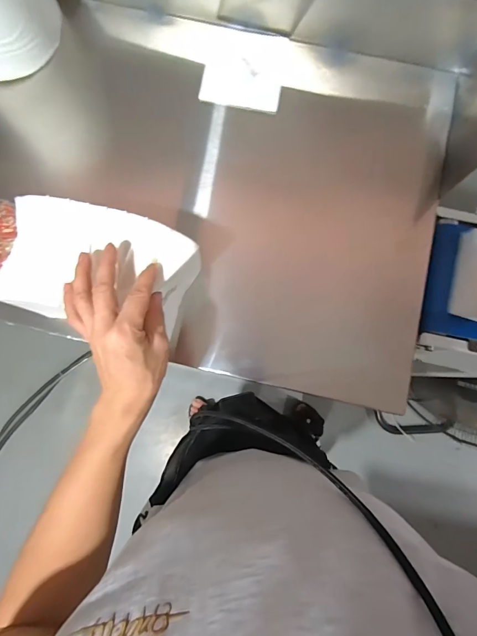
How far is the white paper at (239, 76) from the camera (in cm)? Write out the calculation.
Edges: (202, 73), (281, 88)
Actual size ≈ 11.7 cm
Apparent size = √((281 - 202)² + (88 - 73)²) = 80 px
Focal length ≈ 360 px
Depth = focal length · actual size / apparent size = 360 · 11.7 / 80 = 52.6 cm
